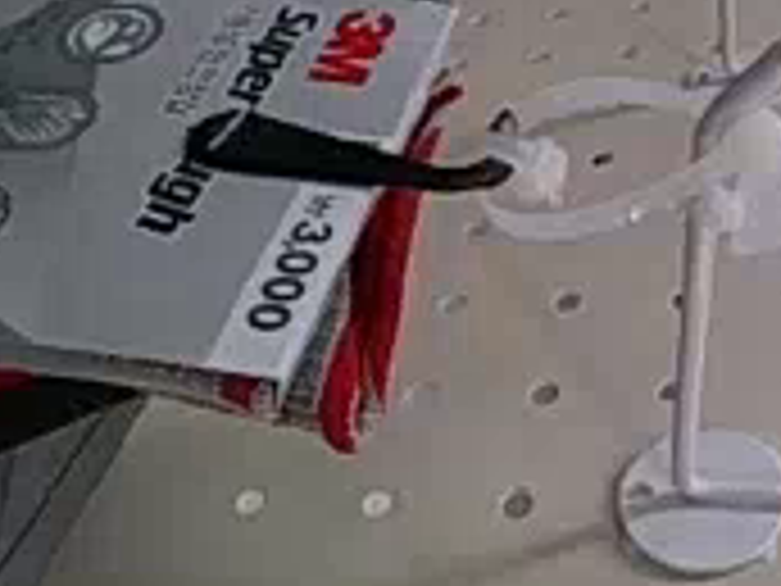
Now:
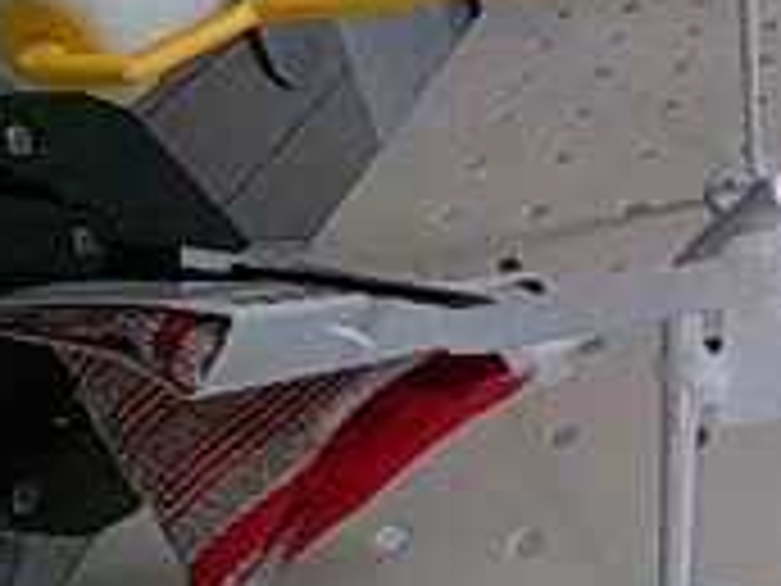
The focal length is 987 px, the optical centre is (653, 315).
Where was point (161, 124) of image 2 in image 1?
hidden
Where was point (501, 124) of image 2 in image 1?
[483, 27]
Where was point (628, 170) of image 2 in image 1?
[609, 68]
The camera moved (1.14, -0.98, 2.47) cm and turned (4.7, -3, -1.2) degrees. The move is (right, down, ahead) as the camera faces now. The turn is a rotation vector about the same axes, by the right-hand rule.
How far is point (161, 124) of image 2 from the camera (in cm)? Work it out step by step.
Same point in image 1: hidden, so can't triangulate
Depth ≈ 60.6 cm
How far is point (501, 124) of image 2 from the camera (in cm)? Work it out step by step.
Same point in image 1: (483, 27)
Lens distortion: small
With the camera's turn undone = (483, 27) rotated by (-4.7, 3, 1.2) degrees = (544, 112)
Shift in x = 544 - 501 = 43 px
Pixels from centre = 544 - 653 = -109 px
Depth = (focal length * move right - pixels from centre * move ahead) / shift = (987 * 1.14 - (-109) * 2.47) / 43 = (1125.18 - (-269.23)) / 43 = 1394.41 / 43 = 32.4 cm
